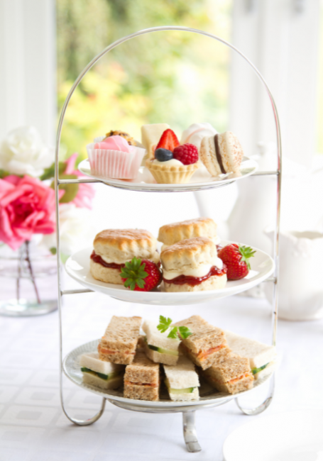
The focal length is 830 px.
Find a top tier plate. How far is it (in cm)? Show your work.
Pixel: (189, 186)
Edge pixels: (83, 174), (256, 169)
Size in pixels = √((256 - 83)² + (174 - 169)²) = 173 px
Physical size ≈ 16.0 cm
Depth = focal length × physical size / size in pixels = 830 × 16.0 / 173 = 76.8 cm
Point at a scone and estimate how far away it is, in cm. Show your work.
Pixel: (120, 252)
Edge pixels: (89, 267), (153, 236)
Size in pixels = √((153 - 89)² + (267 - 236)²) = 71 px
Physical size ≈ 6.8 cm
Depth = focal length × physical size / size in pixels = 830 × 6.8 / 71 = 79.5 cm
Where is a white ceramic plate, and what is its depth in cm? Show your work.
Pixel: (162, 296)
Edge pixels: (68, 274), (271, 274)
Size in pixels = 271 - 68 = 203 px
Physical size ≈ 19.1 cm
Depth = focal length × physical size / size in pixels = 830 × 19.1 / 203 = 78.1 cm
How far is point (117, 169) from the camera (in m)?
0.770
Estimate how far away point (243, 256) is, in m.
0.815
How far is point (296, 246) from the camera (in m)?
1.012
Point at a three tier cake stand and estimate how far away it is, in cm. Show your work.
Pixel: (154, 299)
Edge pixels: (179, 30), (186, 445)
Size in pixels = √((186 - 179)² + (445 - 30)²) = 415 px
Physical size ≈ 39.3 cm
Depth = focal length × physical size / size in pixels = 830 × 39.3 / 415 = 78.6 cm
